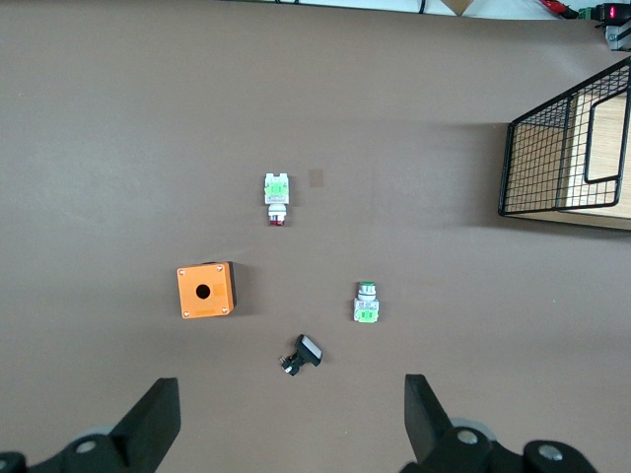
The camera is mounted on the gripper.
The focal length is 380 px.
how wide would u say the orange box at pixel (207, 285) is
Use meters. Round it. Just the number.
0.08
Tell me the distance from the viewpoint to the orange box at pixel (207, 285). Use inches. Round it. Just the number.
23
